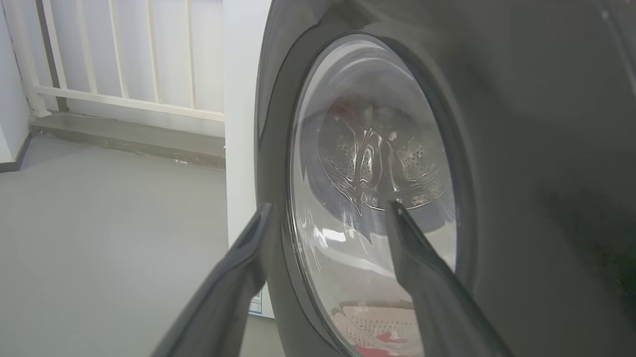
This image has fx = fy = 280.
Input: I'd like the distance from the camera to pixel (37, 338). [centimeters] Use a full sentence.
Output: Measured from the camera, pixel (37, 338) is 57.6cm away.
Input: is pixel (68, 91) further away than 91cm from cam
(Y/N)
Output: Y
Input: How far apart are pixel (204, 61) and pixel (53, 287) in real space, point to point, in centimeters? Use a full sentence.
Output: Between pixel (204, 61) and pixel (53, 287), the distance is 102.5cm.
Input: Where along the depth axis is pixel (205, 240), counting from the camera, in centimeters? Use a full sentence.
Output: Seen from the camera, pixel (205, 240) lies at a depth of 93.8cm.
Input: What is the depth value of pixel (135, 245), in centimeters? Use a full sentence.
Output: Relative to the camera, pixel (135, 245) sits at a depth of 88.4cm.
